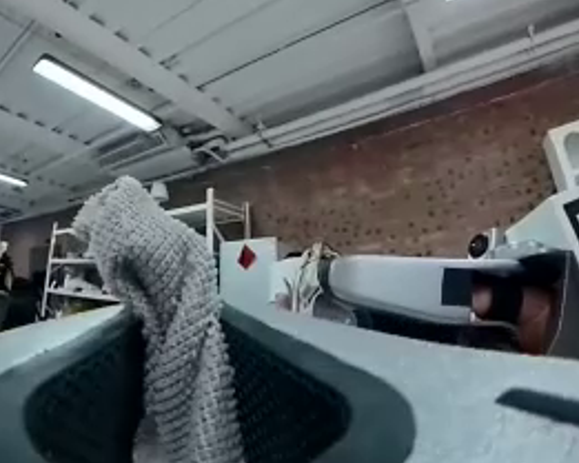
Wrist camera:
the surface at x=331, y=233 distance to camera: 324 centimetres.
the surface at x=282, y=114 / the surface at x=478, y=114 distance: 189 centimetres.
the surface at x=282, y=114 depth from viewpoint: 355 centimetres.
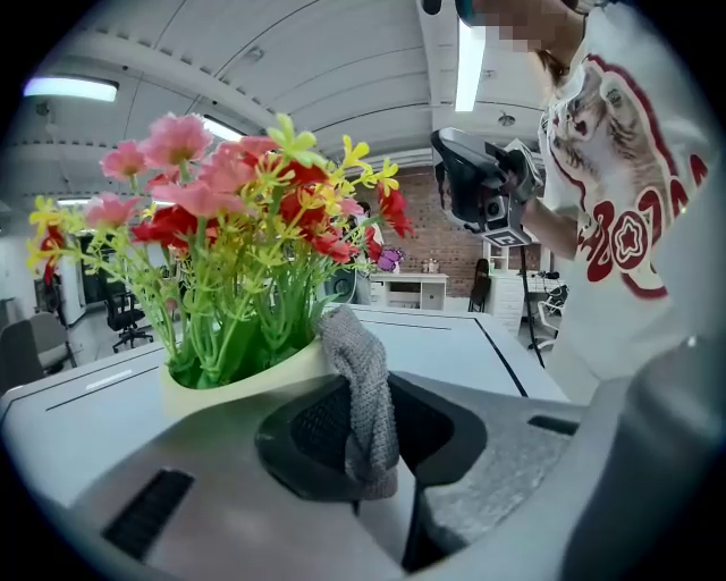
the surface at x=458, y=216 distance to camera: 22 centimetres.
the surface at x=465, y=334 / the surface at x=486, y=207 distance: 22 centimetres.
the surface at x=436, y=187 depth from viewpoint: 249 centimetres.
